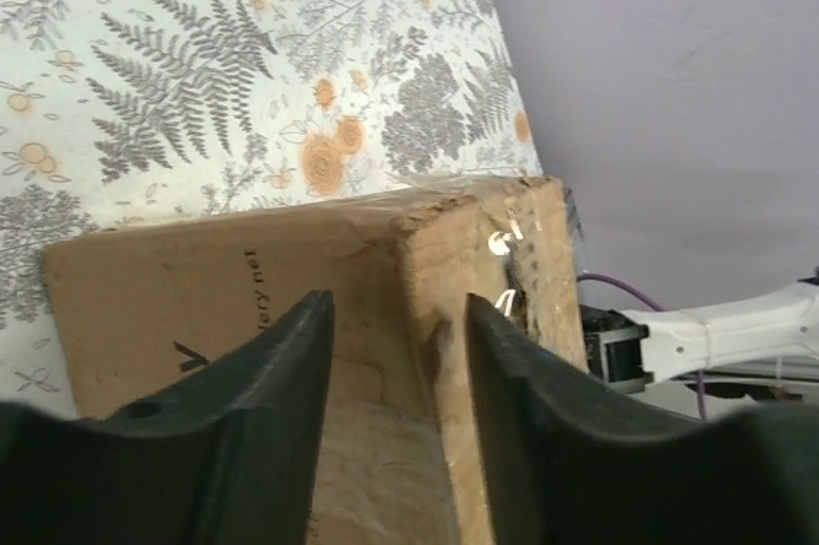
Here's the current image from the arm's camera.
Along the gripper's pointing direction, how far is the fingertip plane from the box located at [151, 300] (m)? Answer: Approx. 0.036 meters
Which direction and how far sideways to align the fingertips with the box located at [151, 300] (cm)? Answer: 9.4 centimeters to the left
